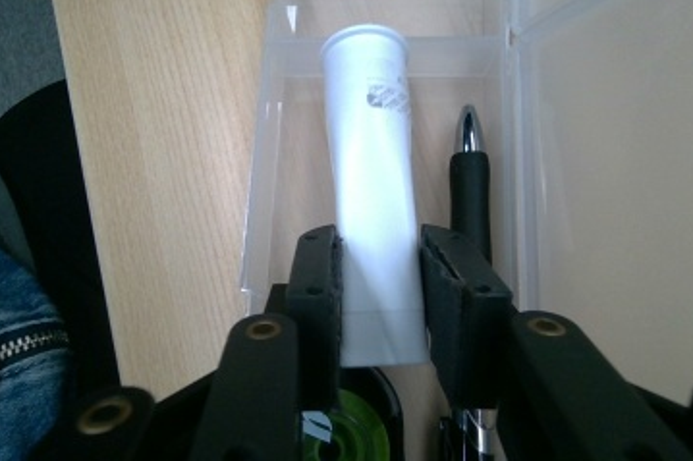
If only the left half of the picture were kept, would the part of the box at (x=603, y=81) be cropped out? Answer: yes
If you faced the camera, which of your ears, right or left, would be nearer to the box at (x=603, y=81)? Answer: left
